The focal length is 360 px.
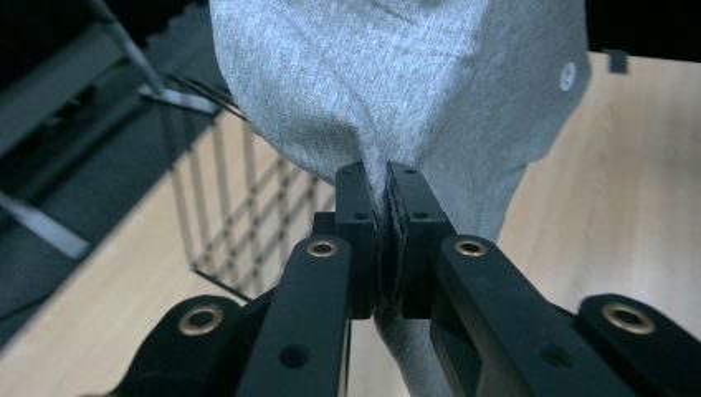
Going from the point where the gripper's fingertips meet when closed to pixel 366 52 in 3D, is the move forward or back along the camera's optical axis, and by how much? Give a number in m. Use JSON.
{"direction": "forward", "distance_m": 0.020}

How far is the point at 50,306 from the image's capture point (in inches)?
15.25

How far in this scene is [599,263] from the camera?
316 mm

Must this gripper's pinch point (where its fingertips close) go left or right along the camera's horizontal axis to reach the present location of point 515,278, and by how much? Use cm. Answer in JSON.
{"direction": "right", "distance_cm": 2.0}

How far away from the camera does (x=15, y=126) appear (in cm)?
129.8

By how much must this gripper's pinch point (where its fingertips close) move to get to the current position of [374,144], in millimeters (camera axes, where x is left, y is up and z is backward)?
(2, 19, 0)

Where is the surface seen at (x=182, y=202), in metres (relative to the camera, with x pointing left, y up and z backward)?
(0.209, -0.005, -0.445)

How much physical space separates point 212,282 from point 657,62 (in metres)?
0.60

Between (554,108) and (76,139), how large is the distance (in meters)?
2.06

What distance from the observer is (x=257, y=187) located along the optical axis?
43.8cm

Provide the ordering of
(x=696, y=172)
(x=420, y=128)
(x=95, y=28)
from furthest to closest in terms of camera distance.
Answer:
(x=95, y=28) > (x=696, y=172) > (x=420, y=128)

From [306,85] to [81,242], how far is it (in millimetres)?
1514

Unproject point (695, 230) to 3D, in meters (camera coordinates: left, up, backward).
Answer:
(-0.310, -0.029, -0.321)

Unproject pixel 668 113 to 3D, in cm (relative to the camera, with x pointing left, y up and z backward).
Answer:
(-36.0, 9.7, -40.3)

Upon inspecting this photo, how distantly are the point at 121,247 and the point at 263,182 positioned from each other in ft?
0.59

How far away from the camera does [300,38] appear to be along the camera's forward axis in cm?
12.4

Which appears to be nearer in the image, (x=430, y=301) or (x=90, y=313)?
(x=430, y=301)

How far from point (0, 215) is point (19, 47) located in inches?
27.46

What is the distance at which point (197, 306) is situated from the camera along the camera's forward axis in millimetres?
63

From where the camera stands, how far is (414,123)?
0.398 ft

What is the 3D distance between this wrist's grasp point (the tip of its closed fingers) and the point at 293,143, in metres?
0.05

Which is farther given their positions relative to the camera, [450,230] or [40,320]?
[40,320]

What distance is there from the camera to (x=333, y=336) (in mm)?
54

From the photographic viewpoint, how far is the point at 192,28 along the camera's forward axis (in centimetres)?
213.6

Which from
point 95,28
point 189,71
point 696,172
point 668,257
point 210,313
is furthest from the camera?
point 189,71

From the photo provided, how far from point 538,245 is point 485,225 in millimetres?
186

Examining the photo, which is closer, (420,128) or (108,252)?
(420,128)
